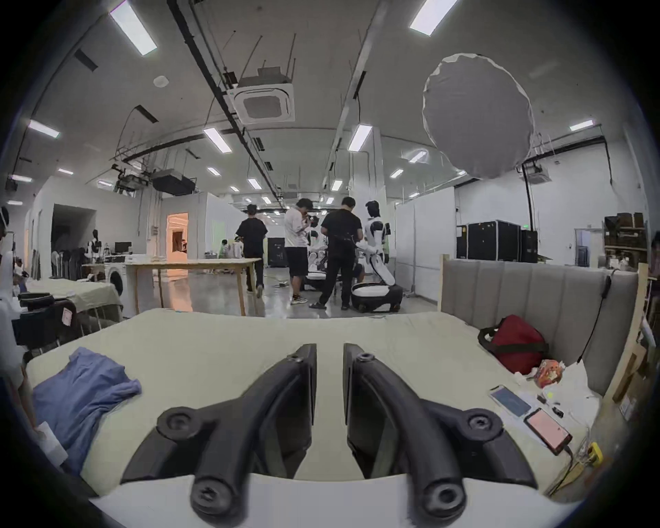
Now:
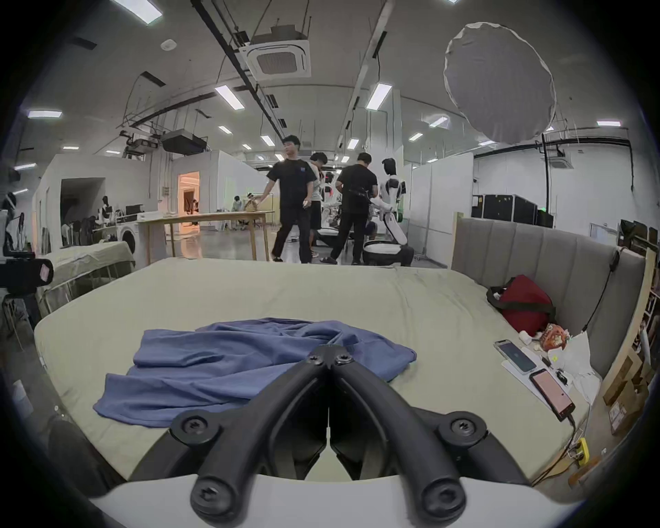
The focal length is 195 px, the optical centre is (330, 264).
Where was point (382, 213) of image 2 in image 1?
[368, 256]
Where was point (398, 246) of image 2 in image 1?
[386, 288]
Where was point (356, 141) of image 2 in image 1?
[340, 183]
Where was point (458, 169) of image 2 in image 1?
[440, 205]
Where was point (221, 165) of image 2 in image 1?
[209, 207]
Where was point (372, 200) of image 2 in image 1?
[358, 244]
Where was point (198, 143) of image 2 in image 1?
[187, 184]
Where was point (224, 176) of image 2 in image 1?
[212, 218]
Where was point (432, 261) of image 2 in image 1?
[421, 297]
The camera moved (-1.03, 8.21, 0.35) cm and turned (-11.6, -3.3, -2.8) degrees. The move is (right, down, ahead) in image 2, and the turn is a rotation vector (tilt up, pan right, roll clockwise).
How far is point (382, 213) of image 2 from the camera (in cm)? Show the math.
In image 1: (368, 256)
Lens distortion: small
Without the rotation = (368, 256) rotated by (11.6, 3.3, 2.8) degrees = (382, 217)
Disparity in y = 217 - 213 = 4 px, too small to triangulate
Depth by eye ≈ 256.4 cm
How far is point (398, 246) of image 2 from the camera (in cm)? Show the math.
In image 1: (386, 288)
Lens distortion: small
Without the rotation = (386, 288) rotated by (11.6, 3.3, 2.8) degrees = (398, 251)
Disparity in y = 251 - 246 = 5 px, too small to triangulate
Depth by eye ≈ 249.6 cm
